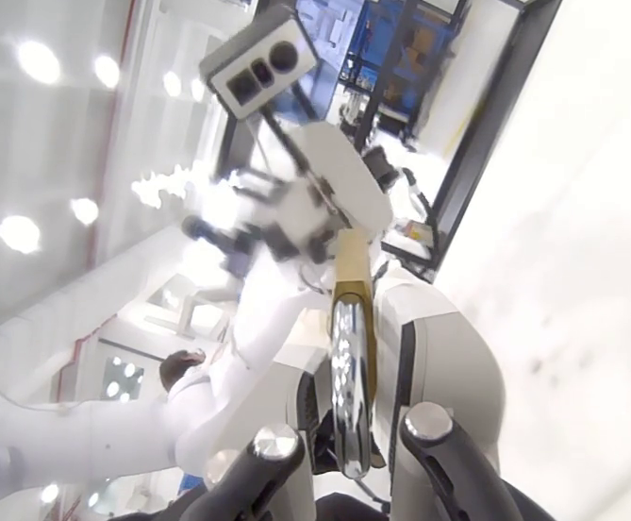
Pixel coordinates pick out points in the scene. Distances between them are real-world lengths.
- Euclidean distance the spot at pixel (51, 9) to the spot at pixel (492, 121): 402 cm
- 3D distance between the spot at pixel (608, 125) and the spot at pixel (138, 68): 530 cm
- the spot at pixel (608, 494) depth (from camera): 19 cm
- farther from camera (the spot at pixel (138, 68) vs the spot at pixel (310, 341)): the spot at pixel (138, 68)
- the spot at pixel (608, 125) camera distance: 33 cm
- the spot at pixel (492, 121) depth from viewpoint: 135 cm
